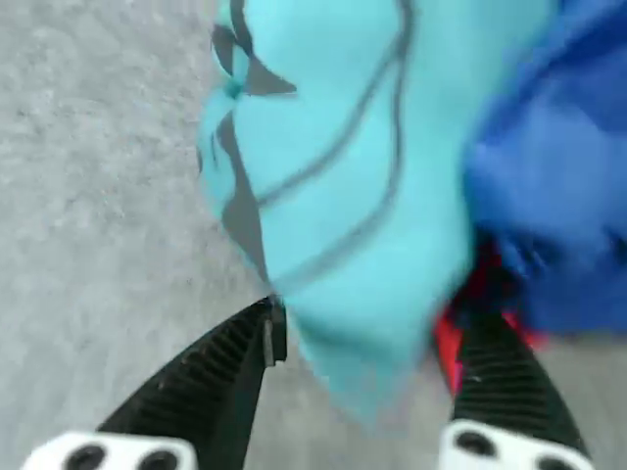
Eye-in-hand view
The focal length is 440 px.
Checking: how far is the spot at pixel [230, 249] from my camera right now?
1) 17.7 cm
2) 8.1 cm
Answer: 1
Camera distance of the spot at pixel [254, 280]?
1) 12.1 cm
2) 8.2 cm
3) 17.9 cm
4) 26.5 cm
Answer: 3
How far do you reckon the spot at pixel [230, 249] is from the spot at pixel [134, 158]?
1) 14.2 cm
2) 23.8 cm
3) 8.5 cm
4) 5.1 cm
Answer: 4
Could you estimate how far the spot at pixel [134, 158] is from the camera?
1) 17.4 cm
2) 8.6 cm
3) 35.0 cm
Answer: 1
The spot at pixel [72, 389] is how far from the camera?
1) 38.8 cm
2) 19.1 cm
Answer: 2
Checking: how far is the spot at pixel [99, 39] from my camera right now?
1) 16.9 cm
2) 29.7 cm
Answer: 1
